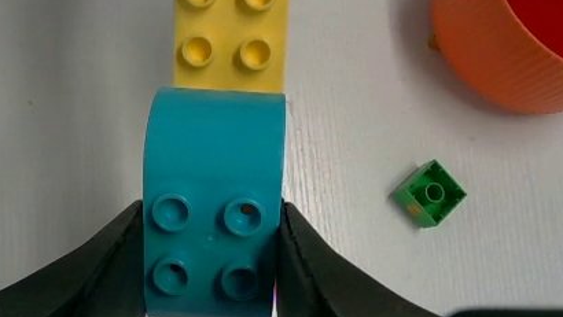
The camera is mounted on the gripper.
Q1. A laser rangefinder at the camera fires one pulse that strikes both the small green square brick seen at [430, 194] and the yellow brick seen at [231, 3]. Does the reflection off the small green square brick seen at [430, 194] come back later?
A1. Yes.

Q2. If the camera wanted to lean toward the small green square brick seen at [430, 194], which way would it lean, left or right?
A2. Right.

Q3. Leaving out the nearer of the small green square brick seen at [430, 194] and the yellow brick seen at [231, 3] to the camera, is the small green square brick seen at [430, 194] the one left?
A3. Yes.

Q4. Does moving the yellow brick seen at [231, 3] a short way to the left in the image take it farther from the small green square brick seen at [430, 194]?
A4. Yes.

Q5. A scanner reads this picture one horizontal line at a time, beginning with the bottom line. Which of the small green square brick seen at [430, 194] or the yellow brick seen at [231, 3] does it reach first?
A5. The small green square brick.

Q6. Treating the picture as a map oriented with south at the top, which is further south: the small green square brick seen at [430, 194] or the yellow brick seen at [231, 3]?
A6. The yellow brick.

